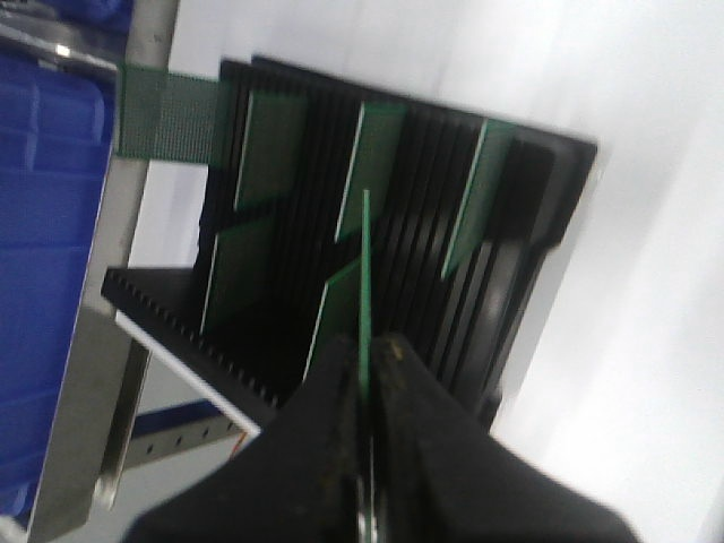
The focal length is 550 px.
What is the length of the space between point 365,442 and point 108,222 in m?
0.47

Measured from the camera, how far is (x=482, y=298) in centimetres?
29.3

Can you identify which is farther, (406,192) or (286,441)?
(406,192)

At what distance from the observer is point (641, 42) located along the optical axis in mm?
274

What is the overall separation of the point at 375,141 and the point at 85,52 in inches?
13.78

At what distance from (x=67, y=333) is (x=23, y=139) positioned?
19.0cm

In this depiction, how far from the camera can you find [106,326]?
1.806ft

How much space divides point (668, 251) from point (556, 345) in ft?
0.24

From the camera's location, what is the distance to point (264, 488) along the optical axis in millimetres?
63

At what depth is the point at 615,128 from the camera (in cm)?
28.1

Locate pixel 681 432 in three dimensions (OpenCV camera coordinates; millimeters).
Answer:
(149, 87, 262)

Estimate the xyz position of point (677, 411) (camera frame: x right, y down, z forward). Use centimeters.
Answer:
(14.8, 7.8, 26.4)

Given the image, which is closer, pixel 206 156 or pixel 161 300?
pixel 161 300

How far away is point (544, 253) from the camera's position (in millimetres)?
289

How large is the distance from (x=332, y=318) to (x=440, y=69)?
16.7cm

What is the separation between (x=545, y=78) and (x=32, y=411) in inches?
20.60

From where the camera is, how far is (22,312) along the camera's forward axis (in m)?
0.48

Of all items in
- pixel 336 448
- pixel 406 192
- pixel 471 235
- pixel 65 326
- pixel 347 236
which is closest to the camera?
pixel 336 448

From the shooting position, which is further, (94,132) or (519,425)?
(94,132)

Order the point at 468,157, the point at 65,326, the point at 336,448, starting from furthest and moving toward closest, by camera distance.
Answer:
the point at 65,326, the point at 468,157, the point at 336,448

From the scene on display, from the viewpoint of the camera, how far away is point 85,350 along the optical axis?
53.9 cm

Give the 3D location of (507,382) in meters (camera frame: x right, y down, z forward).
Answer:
(0.081, 0.076, 0.312)

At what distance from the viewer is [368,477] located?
11.0cm
